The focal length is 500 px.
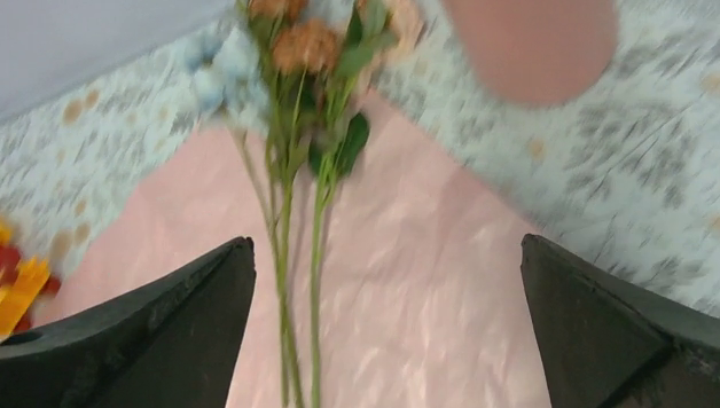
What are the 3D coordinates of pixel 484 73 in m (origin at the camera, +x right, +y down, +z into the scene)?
(0.099, -0.104, 0.386)

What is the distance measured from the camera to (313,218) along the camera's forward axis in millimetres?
485

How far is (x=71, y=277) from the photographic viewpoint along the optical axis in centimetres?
63.2

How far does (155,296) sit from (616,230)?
1.140 feet

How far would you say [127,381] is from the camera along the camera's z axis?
82 mm

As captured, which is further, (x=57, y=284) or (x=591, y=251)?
(x=57, y=284)

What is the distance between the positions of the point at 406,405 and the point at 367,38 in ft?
1.042

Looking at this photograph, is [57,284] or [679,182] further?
[57,284]

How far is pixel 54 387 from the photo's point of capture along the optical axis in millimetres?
65

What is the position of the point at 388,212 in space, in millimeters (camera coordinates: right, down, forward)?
(26, 7, 449)

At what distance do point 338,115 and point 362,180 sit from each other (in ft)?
0.214

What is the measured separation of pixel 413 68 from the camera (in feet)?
1.576

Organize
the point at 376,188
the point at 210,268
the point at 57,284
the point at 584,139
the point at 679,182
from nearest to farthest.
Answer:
the point at 210,268, the point at 679,182, the point at 584,139, the point at 376,188, the point at 57,284

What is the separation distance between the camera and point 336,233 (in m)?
0.468

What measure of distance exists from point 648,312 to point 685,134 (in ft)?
1.106

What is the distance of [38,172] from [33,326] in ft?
0.732

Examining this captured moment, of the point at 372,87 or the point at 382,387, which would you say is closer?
the point at 382,387

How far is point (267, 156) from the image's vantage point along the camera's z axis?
1.686ft

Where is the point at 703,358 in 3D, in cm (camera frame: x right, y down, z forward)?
(4.4, 2.0, 6.1)

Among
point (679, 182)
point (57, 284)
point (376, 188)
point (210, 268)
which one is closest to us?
point (210, 268)

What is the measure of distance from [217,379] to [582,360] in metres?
0.083

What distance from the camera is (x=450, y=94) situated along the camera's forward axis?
45.4 cm

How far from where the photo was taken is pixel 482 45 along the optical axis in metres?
0.342
